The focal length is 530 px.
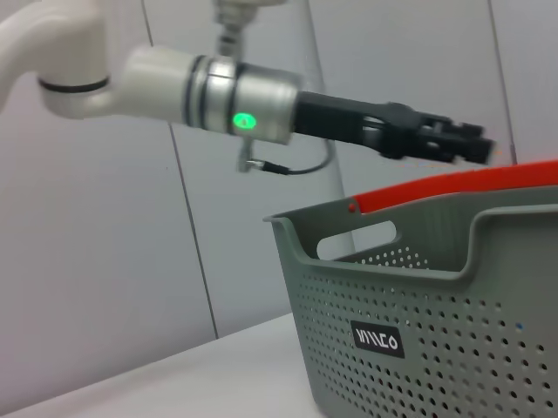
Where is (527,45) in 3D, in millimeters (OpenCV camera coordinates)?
(243, -167, 532)

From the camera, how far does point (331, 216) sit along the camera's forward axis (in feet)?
1.88

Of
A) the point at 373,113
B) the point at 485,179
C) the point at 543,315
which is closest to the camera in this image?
the point at 543,315

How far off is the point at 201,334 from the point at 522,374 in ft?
2.11

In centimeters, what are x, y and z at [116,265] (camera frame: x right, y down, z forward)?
(-25.6, 8.1, 81.0)

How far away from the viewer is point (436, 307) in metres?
0.33

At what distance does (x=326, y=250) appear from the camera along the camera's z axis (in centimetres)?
94.9

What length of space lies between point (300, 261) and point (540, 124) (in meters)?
0.29

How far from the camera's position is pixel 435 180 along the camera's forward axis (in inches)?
24.38

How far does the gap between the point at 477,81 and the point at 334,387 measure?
0.37 meters

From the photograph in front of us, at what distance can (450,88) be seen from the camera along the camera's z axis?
64.2 cm

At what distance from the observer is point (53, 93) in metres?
0.53

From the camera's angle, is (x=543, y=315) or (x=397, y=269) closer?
(x=543, y=315)

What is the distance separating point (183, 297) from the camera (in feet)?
2.80

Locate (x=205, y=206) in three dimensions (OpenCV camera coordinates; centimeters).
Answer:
(-12.9, -0.9, 86.4)

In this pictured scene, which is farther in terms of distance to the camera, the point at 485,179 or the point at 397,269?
the point at 485,179

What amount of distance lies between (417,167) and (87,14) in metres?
0.45

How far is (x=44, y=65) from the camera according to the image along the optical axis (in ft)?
1.63

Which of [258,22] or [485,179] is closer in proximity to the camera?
[485,179]

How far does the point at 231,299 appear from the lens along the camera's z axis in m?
0.88

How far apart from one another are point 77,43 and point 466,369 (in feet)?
1.40

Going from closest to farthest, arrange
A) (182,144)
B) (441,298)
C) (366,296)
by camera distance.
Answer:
(441,298) < (366,296) < (182,144)

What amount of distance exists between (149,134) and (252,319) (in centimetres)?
34.9
